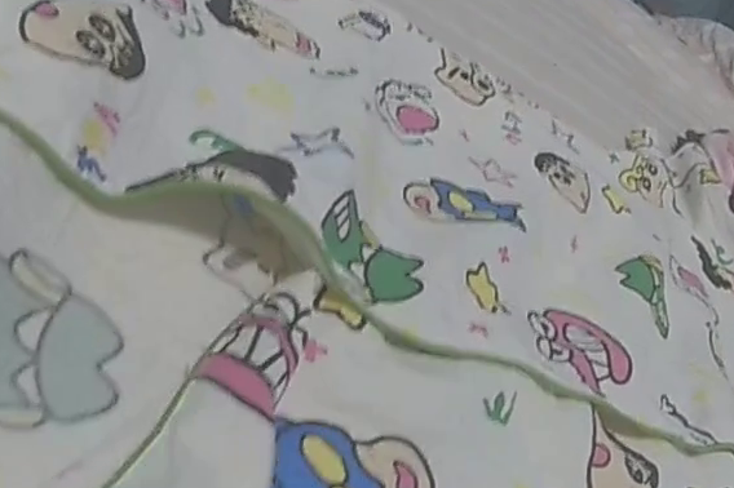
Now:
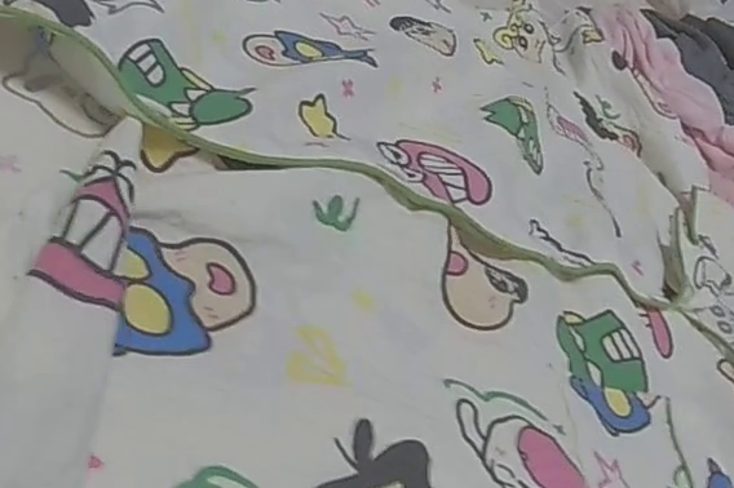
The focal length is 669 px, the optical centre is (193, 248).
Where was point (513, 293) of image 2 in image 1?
[647, 482]
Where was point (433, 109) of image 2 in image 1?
[573, 271]
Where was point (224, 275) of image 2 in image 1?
[408, 475]
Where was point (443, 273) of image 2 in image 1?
[590, 464]
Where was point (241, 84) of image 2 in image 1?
[408, 247]
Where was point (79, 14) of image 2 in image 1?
[286, 186]
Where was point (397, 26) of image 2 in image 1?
[536, 167]
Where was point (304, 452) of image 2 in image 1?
out of view
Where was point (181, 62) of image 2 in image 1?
[364, 239]
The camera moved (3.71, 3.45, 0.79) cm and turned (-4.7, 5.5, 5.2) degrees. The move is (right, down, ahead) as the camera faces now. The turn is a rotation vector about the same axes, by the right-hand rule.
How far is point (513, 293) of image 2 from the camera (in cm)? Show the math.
Same point in image 1: (647, 482)
Lens distortion: too large to triangulate
Depth by eye ≈ 21.1 cm
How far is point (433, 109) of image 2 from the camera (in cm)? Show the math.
Same point in image 1: (573, 271)
Lens distortion: too large to triangulate
Depth by eye ≈ 27.8 cm
